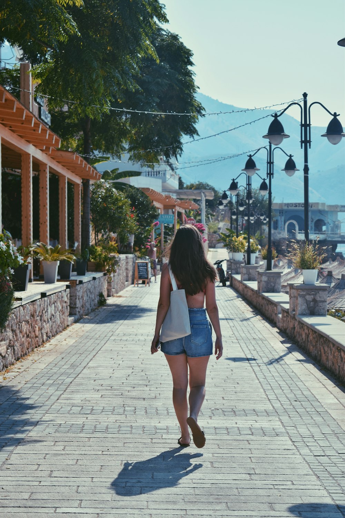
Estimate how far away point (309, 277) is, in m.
11.383
